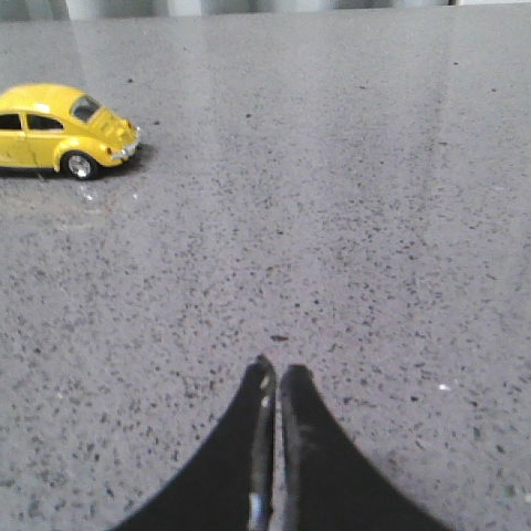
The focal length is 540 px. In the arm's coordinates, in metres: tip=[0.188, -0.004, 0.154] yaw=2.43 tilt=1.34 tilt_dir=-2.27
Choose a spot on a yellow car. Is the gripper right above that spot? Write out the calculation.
Yellow car: pixel (38, 126)
Going straight down, the gripper lands at: (293, 511)
Error right in the picture ≈ -0.122 m
Error up in the picture ≈ 0.197 m
Picture right, in the arm's axes = (cos(yaw), sin(yaw)) = (cos(2.43), sin(2.43)) = (-0.757, 0.653)
Picture up, in the arm's axes = (-sin(yaw), cos(yaw)) = (-0.653, -0.757)
Move = error right × picture right + error up × picture up = -0.122 × (-0.757, 0.653) + 0.197 × (-0.653, -0.757) = (-0.036, -0.229) m
Goal = tip + move = (0.188, -0.004) + (-0.036, -0.229) = (0.152, -0.233) m
Distance to move = √((-0.036)² + (-0.229)²) = 0.232 m
Lined up (within 0.02 m)? 0.232 ≥ 0.02, so no
